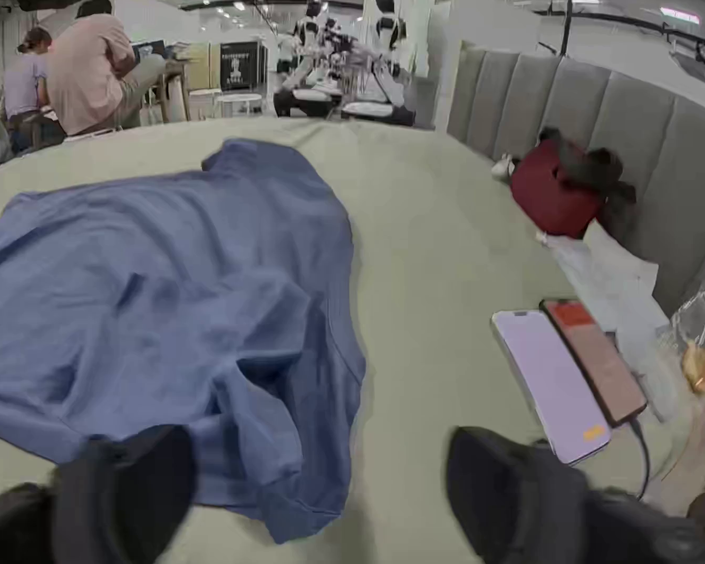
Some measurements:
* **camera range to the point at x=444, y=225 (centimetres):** 40.9
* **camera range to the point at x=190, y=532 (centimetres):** 10.6
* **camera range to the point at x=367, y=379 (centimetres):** 20.8
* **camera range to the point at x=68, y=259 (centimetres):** 23.0
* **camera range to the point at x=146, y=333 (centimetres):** 18.7
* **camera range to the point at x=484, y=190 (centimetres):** 56.1
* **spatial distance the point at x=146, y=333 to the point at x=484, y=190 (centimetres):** 60.7
